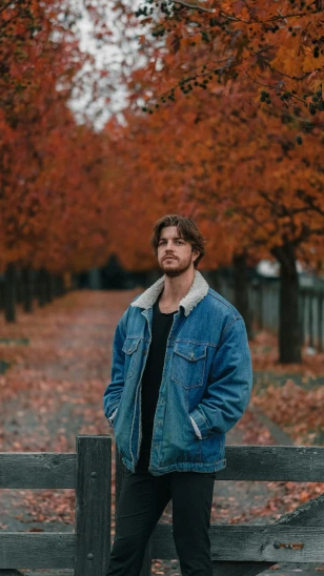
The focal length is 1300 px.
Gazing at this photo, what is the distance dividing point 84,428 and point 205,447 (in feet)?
32.3

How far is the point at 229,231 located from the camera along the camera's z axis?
20841 millimetres

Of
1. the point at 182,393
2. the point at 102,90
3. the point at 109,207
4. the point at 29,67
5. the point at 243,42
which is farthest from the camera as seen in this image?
the point at 109,207

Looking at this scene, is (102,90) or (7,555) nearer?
(7,555)

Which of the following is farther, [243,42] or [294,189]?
[294,189]

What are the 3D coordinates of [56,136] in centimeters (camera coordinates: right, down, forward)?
(-194, -279, 2395)

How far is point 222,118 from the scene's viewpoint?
1640 cm

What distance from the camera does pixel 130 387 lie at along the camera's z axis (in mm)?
5730

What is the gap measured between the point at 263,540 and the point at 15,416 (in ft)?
35.9

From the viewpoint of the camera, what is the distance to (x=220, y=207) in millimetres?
19331

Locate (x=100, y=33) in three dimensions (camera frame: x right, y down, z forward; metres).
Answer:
(-0.78, -3.25, 16.64)

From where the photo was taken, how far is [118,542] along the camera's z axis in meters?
5.82

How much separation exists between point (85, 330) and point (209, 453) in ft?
121

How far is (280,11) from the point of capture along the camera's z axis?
29.0 ft

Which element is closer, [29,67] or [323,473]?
[323,473]

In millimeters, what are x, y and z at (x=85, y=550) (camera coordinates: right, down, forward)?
(-359, 1235, 6090)

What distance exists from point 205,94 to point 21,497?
691 cm

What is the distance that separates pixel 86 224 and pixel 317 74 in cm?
4674

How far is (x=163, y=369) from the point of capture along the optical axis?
5.71 m

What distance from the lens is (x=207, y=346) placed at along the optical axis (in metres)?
5.71

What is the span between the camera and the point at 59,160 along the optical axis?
27.4m

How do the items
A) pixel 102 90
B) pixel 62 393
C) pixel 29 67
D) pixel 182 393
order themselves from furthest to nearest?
pixel 102 90 → pixel 62 393 → pixel 29 67 → pixel 182 393

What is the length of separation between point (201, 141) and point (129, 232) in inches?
1498
